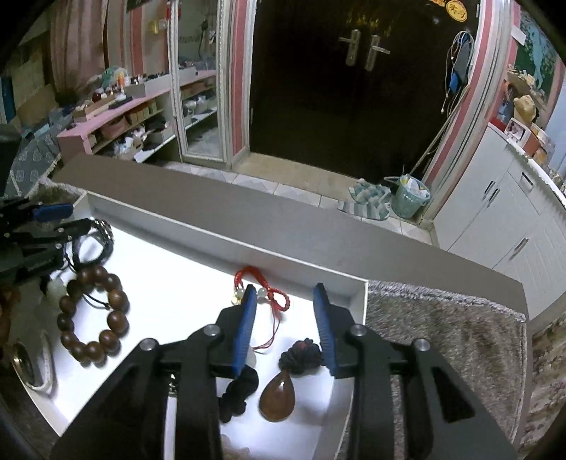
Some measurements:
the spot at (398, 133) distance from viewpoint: 1.277m
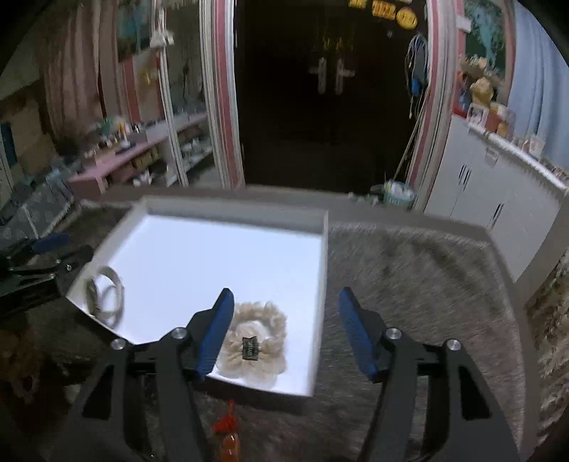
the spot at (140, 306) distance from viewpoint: 0.226m
